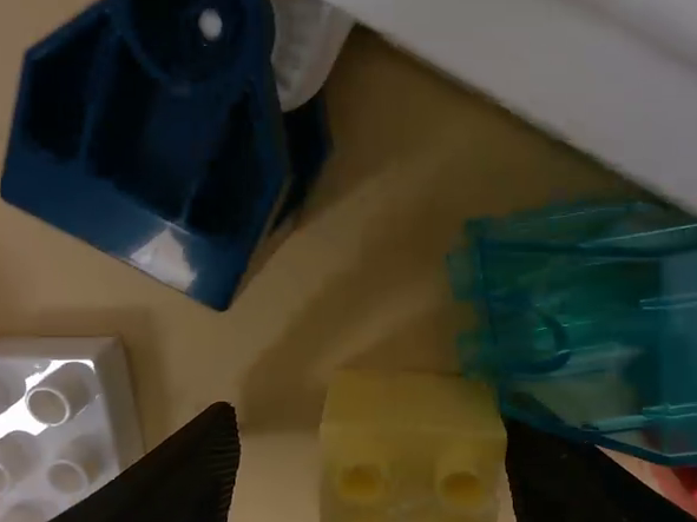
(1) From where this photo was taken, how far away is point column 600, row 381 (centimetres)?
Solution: about 6.6 cm
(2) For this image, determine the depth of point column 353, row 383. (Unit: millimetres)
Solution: about 92 mm
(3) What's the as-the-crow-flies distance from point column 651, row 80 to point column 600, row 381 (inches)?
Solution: about 1.7 in
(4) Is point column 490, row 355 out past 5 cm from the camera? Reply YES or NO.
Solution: YES
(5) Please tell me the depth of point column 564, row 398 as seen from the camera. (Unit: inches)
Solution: about 2.7 in
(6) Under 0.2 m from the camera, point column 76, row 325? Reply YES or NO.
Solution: YES
